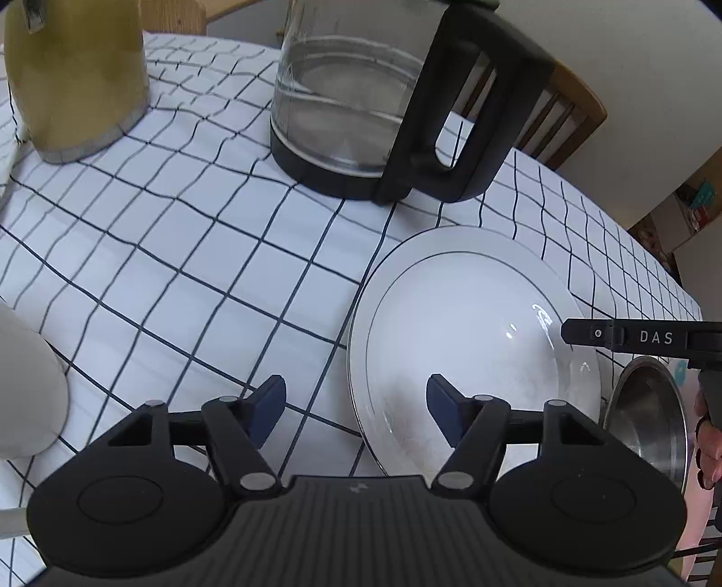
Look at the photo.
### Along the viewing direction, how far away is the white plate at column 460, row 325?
219 mm

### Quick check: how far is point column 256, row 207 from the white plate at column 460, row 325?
167 mm

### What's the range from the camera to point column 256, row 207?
233 mm

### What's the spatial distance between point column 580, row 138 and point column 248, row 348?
1055 mm

